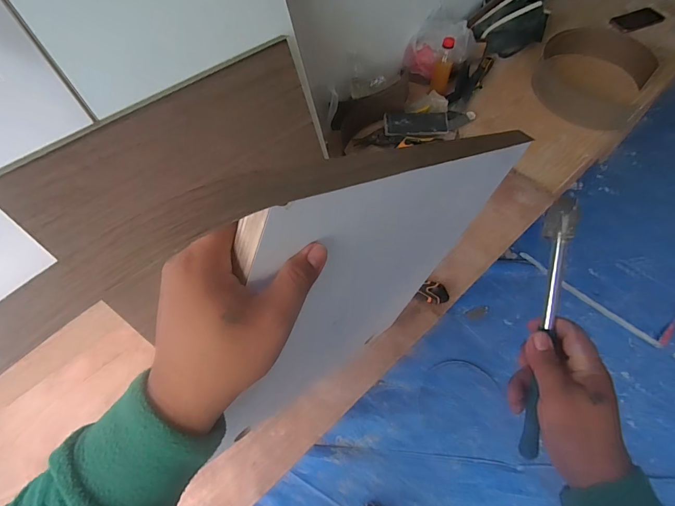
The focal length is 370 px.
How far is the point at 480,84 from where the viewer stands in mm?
1142

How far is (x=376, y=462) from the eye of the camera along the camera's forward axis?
1.168 metres

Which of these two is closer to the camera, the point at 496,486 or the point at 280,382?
the point at 280,382

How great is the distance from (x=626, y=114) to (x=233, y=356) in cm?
128.2

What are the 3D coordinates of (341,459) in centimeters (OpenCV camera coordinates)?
(1.4, 66.2, 118.4)

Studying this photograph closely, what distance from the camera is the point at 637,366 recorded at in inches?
49.76

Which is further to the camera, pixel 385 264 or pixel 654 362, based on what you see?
pixel 654 362

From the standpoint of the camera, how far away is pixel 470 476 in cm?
114.2

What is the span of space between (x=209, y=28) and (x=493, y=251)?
0.705 meters

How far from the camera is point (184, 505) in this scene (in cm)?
62.6

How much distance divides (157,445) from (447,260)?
73.0cm

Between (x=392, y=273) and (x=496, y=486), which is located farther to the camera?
(x=496, y=486)

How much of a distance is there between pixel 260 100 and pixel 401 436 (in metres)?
1.079

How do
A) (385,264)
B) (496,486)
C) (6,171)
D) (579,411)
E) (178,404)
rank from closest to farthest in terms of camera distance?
(178,404) → (579,411) → (6,171) → (385,264) → (496,486)

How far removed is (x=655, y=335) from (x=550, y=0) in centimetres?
126.9

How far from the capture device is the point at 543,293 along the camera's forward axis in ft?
4.596

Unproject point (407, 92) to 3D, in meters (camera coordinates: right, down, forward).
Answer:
(0.210, -0.481, 1.110)

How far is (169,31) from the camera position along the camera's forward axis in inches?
21.98

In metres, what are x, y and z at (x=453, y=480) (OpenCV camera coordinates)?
(0.356, 0.695, 1.133)

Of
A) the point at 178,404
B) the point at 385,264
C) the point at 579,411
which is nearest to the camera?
the point at 178,404

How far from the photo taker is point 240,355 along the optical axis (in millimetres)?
200

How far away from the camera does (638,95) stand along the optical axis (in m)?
1.096

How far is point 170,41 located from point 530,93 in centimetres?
101.1
